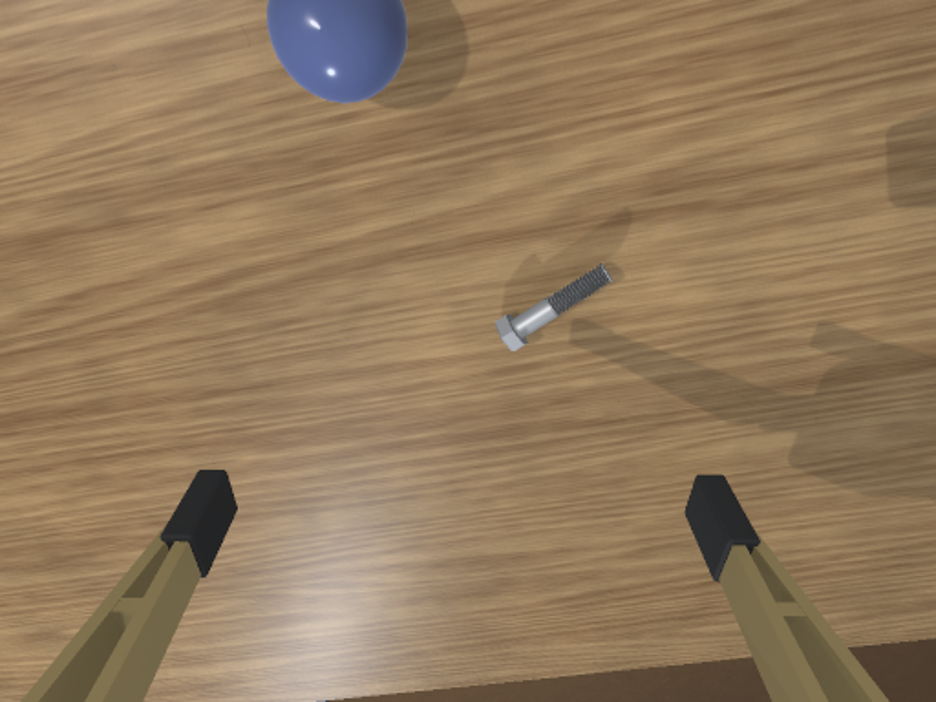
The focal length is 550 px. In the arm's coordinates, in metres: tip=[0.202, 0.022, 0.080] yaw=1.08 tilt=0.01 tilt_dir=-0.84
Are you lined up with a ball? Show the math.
Ball: pixel (339, 44)
Where the gripper would land: (465, 243)
Offset right in the picture ≈ -0.036 m
Offset up in the picture ≈ 0.076 m
Picture right, in the arm's axes = (cos(yaw), sin(yaw)) = (cos(1.08), sin(1.08)) = (0.471, 0.882)
Picture up, in the arm's axes = (-sin(yaw), cos(yaw)) = (-0.882, 0.471)
Move = offset right × picture right + offset up × picture up = -0.036 × (0.471, 0.882) + 0.076 × (-0.882, 0.471) = (-0.084, 0.004) m
Target = tip + move = (0.202, 0.022) + (-0.084, 0.004) = (0.118, 0.026) m
Length of the move = √((-0.084)² + 0.004²) = 0.084 m
Lined up (within 0.02 m)? 0.084 ≥ 0.02, so no
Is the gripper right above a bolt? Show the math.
Bolt: pixel (549, 308)
Where the gripper would land: (465, 243)
Offset right in the picture ≈ 0.037 m
Offset up in the picture ≈ -0.024 m
Picture right, in the arm's axes = (cos(yaw), sin(yaw)) = (cos(1.08), sin(1.08)) = (0.471, 0.882)
Picture up, in the arm's axes = (-sin(yaw), cos(yaw)) = (-0.882, 0.471)
Move = offset right × picture right + offset up × picture up = 0.037 × (0.471, 0.882) + (-0.024) × (-0.882, 0.471) = (0.039, 0.021) m
Target = tip + move = (0.202, 0.022) + (0.039, 0.021) = (0.241, 0.043) m
Length of the move = √(0.039² + 0.021²) = 0.044 m
Lined up (within 0.02 m)? 0.044 ≥ 0.02, so no
